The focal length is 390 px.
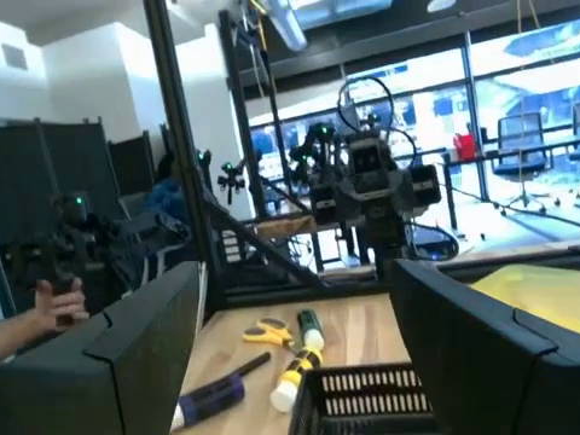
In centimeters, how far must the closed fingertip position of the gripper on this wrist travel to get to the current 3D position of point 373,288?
67.2

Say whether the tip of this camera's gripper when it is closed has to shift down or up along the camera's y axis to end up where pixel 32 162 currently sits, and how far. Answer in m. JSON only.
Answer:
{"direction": "up", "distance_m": 0.418}

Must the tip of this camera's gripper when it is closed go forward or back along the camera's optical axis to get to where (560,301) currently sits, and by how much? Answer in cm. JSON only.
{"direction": "forward", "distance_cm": 44.8}

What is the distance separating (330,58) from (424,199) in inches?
168.47

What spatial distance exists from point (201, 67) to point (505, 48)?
3.342 meters

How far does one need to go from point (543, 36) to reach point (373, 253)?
4.952m

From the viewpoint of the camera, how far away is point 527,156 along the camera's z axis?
177.79 inches

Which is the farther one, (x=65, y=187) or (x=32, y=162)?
(x=65, y=187)

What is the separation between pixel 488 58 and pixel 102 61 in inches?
160.00

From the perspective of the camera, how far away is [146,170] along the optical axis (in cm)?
354.0

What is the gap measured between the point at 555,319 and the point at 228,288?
1.908 feet

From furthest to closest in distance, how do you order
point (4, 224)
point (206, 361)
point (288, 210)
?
point (4, 224) → point (288, 210) → point (206, 361)

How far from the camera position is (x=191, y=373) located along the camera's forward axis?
1.865ft

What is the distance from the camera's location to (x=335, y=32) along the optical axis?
4437 millimetres

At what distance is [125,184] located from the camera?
3565mm

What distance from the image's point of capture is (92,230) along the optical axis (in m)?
0.939

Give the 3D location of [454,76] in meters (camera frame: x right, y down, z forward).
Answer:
(1.842, -1.579, 4.508)

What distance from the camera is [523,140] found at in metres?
4.577

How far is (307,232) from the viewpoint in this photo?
1866 millimetres

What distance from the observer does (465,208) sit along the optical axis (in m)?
4.593

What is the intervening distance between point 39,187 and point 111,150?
2.978 ft

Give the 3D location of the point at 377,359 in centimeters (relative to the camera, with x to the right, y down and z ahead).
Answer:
(11.5, 18.7, 52.7)

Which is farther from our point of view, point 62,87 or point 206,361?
point 62,87

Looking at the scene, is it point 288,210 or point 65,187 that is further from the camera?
point 65,187

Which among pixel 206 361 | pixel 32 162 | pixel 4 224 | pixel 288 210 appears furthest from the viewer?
pixel 32 162

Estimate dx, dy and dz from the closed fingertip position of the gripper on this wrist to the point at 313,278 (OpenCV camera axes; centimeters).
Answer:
(4.2, 10.3, 68.1)

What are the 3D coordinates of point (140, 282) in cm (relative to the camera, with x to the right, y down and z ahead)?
(-36.3, 15.7, 93.6)
